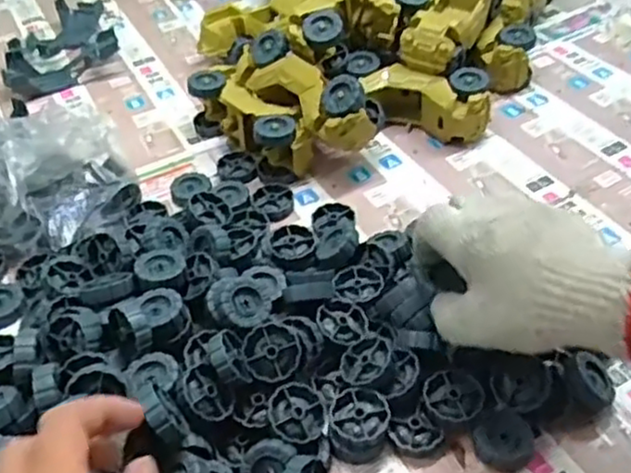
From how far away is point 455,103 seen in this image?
0.665 metres

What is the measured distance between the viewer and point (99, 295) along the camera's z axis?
0.518 m

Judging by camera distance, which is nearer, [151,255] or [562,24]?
[151,255]

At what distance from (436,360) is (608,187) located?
26.9 centimetres

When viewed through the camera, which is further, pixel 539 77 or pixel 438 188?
pixel 539 77

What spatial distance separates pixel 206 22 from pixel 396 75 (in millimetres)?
251

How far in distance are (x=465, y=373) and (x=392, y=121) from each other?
32.5cm

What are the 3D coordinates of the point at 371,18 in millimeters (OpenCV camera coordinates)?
(58, -227, 726)

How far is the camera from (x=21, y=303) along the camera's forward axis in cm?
57.6

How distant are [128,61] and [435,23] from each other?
39.1 cm

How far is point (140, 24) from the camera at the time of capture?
927 mm

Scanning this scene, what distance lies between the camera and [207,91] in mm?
708

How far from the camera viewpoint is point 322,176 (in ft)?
2.239

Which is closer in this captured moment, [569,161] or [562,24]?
[569,161]

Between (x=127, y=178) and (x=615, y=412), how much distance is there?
0.448 m

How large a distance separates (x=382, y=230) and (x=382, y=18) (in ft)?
0.752

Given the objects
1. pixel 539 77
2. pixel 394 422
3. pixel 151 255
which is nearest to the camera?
pixel 394 422

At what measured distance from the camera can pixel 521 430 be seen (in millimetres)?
465

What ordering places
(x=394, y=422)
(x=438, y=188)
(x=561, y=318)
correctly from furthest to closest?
(x=438, y=188) → (x=394, y=422) → (x=561, y=318)

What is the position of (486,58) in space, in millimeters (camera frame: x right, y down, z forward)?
(179, -186, 731)

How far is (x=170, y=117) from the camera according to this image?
77.1 centimetres

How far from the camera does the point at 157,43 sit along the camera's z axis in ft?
2.913

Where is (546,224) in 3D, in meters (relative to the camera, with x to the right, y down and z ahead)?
(0.140, -0.007, 0.425)
